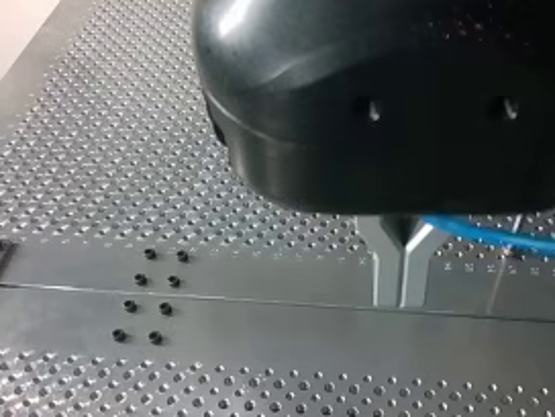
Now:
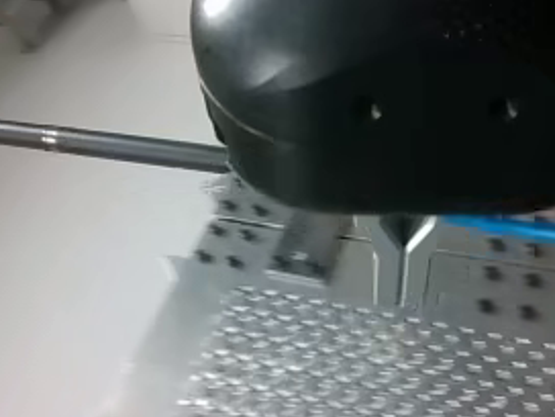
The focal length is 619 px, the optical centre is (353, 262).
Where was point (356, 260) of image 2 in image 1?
[2, 306]
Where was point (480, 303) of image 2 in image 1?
[116, 334]
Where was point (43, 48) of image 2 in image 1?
out of view
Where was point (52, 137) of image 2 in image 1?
out of view
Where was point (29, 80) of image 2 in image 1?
out of view
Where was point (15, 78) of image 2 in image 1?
out of view
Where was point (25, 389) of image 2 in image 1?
out of view
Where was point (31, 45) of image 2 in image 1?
out of view
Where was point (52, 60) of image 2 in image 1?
out of view
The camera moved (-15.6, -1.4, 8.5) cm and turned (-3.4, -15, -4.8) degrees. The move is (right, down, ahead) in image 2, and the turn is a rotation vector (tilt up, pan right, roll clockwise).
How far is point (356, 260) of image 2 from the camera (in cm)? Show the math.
Match in image 1: (2, 306)
Lens distortion: small
Corrected for the turn = (2, 306) rotated by (3.4, 15, 4.8) degrees = (192, 246)
Shift in x = 192 - 356 = -164 px
Pixels from centre = 192 - 353 = -161 px
Depth = (focal length * move right - pixels from centre * move ahead) / shift = (619 * (-15.6) - (-161) * 8.5) / (-164) = (-9656.4 - (-1368.5)) / (-164) = -8287.9 / (-164) = 50.5 cm
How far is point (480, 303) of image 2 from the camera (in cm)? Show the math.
Match in image 1: (116, 334)
Lens distortion: small
Corrected for the turn = (116, 334) rotated by (3.4, 15, 4.8) degrees = (286, 281)
Shift in x = 286 - 480 = -194 px
Pixels from centre = 286 - 353 = -67 px
Depth = (focal length * move right - pixels from centre * move ahead) / shift = (619 * (-15.6) - (-67) * 8.5) / (-194) = (-9656.4 - (-569.5)) / (-194) = -9086.9 / (-194) = 46.8 cm
